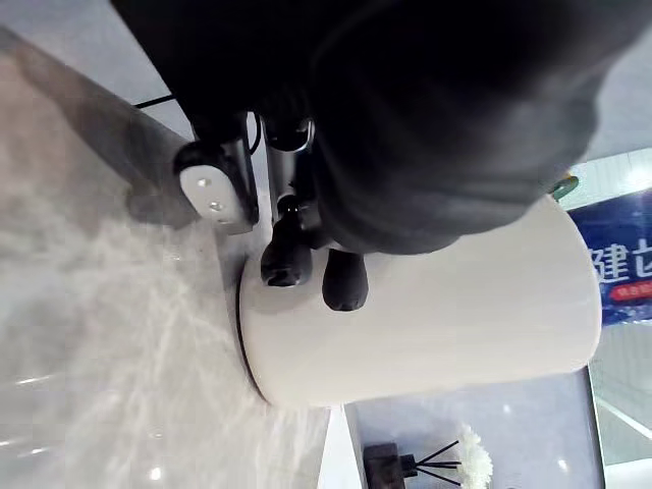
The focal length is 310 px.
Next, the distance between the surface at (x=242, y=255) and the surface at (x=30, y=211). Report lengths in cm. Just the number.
8.1

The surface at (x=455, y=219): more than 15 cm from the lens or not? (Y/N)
N

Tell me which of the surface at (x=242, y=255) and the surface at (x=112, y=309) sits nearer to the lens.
surface at (x=112, y=309)

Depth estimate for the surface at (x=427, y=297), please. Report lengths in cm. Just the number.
11.8

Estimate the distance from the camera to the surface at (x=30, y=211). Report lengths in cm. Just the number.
6.3

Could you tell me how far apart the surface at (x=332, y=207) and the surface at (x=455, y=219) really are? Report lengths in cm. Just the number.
3.0

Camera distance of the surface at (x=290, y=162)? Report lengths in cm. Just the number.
10.6

